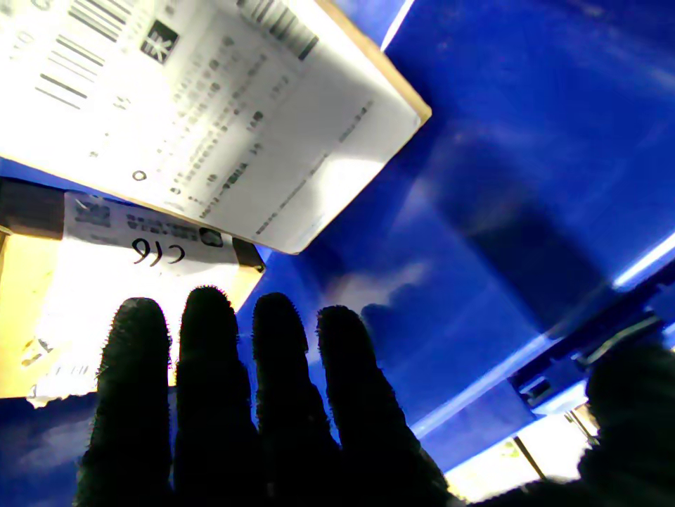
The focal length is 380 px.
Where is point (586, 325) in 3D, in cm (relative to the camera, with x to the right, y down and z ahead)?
(7.9, 2.3, 12.8)

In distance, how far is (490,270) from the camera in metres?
0.145

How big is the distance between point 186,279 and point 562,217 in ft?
0.514

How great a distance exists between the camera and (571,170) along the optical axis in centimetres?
12.4

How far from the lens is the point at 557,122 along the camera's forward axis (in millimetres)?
126

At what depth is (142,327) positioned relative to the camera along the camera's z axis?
0.321 feet

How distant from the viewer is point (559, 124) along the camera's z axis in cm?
12.5

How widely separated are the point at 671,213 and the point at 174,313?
0.635ft

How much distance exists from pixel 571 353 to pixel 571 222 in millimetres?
43

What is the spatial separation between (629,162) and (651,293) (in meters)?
0.038

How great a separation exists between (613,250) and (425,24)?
0.107 meters

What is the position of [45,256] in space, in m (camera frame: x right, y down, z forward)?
(-0.115, 0.001, 0.142)

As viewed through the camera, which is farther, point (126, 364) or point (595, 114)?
point (595, 114)

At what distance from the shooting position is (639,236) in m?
0.114

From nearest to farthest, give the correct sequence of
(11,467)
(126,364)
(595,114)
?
(126,364)
(595,114)
(11,467)

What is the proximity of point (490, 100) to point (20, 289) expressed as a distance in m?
0.195

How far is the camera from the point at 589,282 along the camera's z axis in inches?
4.84

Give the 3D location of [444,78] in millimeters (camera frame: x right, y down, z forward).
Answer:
(41, -67, 151)

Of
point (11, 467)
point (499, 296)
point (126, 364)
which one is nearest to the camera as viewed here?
point (126, 364)

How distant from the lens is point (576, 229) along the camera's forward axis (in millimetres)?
124

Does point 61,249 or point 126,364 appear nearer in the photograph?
point 126,364

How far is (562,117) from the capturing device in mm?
125
